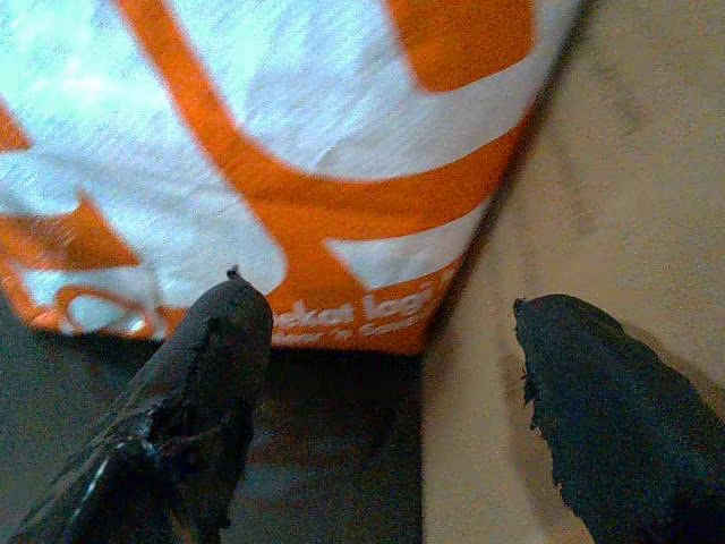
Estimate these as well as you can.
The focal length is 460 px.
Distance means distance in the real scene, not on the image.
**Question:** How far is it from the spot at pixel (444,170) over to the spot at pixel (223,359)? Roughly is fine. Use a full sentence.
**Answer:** The spot at pixel (223,359) lies at a distance from the spot at pixel (444,170) of about 15 centimetres.

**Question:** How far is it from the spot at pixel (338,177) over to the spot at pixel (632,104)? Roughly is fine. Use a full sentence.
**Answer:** The spot at pixel (632,104) lies at a distance from the spot at pixel (338,177) of about 11 centimetres.

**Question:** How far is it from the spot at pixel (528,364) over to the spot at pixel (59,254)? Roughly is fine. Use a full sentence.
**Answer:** The spot at pixel (59,254) lies at a distance from the spot at pixel (528,364) of about 24 centimetres.

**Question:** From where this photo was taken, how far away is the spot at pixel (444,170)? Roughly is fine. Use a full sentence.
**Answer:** The spot at pixel (444,170) has a depth from the camera of 20 centimetres.

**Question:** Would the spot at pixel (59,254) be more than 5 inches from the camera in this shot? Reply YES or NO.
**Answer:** YES

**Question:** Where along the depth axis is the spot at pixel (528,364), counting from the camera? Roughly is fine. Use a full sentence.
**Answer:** Relative to the camera, the spot at pixel (528,364) sits at a depth of 10 centimetres.

